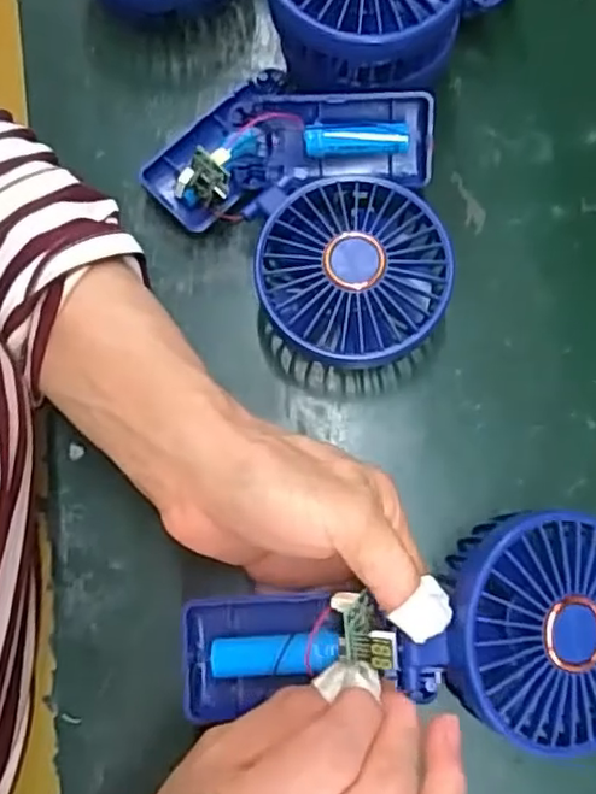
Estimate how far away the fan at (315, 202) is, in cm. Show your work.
Opposite edges: (139, 175), (430, 173)
Actual span ≈ 13.9 cm
Span in pixels = sqrt((430 - 139)^2 + (175 - 173)^2) = 291 px
Focal length ≈ 750 px
Depth = focal length * actual span / span in pixels = 750 * 13.9 / 291 = 35.8 cm
